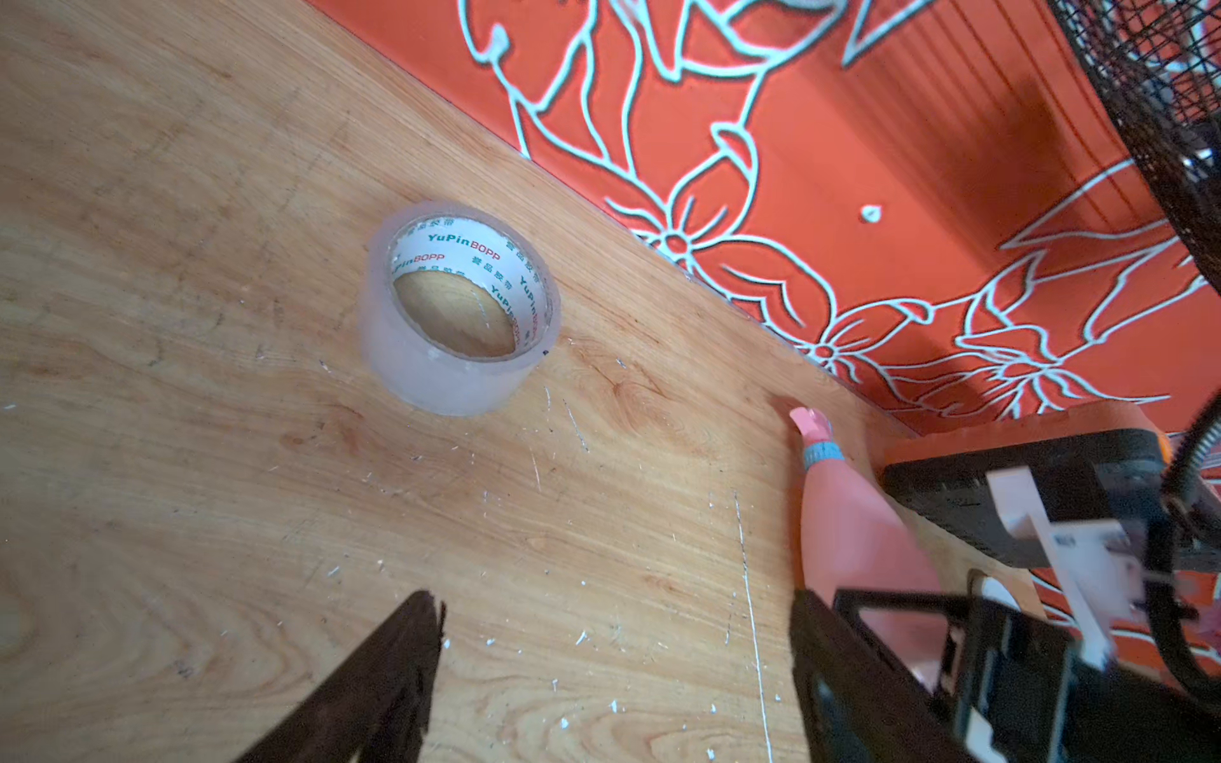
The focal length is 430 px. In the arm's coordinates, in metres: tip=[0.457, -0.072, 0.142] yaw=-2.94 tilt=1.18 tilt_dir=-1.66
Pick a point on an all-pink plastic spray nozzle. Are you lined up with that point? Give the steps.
All-pink plastic spray nozzle: at (811, 422)
Where the gripper would land if lowered vertically: (452, 649)
Offset right in the image ≈ 0.273 m
Offset up in the image ≈ 0.171 m
Image right, in the arm's axes = (cos(yaw), sin(yaw)) = (cos(-2.94), sin(-2.94)) = (-0.980, -0.200)
Image up, in the arm's axes = (-sin(yaw), cos(yaw)) = (0.200, -0.980)
Move = offset right * image right + offset up * image up = 0.273 * (-0.980, -0.200) + 0.171 * (0.200, -0.980) = (-0.233, -0.222) m
Goal = tip + move = (0.457, -0.072) + (-0.233, -0.222) = (0.224, -0.294) m
Length of the move = sqrt((-0.233)^2 + (-0.222)^2) = 0.322 m
Lined up (within 0.02 m)? 0.322 >= 0.02, so no
